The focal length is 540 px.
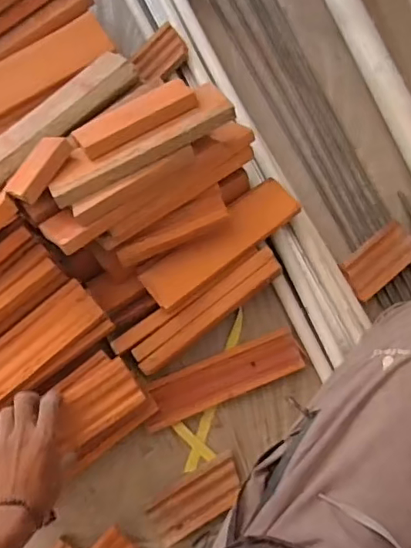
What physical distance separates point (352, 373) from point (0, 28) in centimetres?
68.0

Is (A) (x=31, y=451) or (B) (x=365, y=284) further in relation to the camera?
(B) (x=365, y=284)

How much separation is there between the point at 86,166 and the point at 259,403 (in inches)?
15.25

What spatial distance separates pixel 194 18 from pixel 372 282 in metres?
0.49

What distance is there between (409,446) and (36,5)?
0.76 m

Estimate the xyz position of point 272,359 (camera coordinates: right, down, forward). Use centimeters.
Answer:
(9.3, 11.8, 75.4)

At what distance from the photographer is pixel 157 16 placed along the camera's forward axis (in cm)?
85.6

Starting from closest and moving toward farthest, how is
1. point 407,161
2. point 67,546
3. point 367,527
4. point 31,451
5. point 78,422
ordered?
1. point 367,527
2. point 31,451
3. point 78,422
4. point 67,546
5. point 407,161

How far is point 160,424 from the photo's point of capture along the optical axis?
0.74m

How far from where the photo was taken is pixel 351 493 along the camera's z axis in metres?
0.48

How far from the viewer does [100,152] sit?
630 mm

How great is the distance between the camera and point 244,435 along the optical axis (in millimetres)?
736

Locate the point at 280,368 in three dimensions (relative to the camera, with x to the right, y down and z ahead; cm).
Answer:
(10.3, 13.0, 74.8)

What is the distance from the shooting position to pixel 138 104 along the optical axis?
0.65 meters

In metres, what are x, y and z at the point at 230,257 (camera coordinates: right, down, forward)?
(0.033, -0.022, 0.728)

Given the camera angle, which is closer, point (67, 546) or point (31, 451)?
point (31, 451)

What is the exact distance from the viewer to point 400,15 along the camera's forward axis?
0.86m

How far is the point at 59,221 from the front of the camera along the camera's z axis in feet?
2.06

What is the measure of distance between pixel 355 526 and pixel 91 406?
0.33 m

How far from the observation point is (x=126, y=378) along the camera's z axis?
0.67m

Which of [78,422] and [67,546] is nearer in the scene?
[78,422]

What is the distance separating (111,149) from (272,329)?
1.088 ft

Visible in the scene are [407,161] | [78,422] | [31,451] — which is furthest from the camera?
[407,161]
